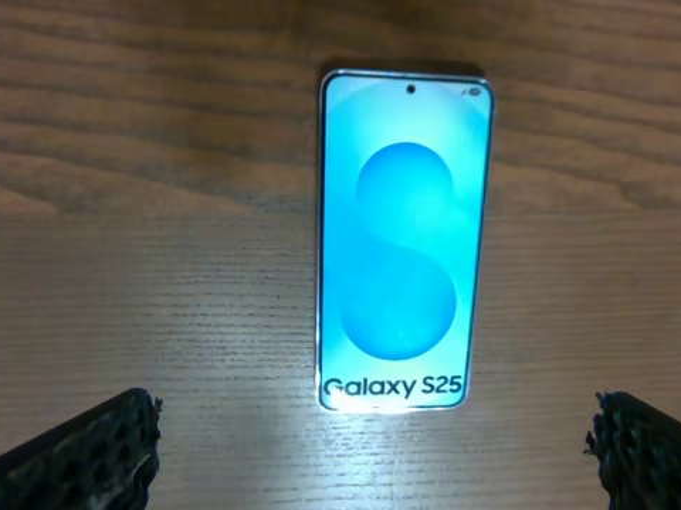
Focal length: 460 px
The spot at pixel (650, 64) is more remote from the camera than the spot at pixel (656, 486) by 11.7 cm.
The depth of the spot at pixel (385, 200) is 18.6 cm.
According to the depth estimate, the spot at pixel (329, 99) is 17.7 cm from the camera.
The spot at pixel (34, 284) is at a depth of 19.2 cm.
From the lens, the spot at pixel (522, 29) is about 18.4 cm away.
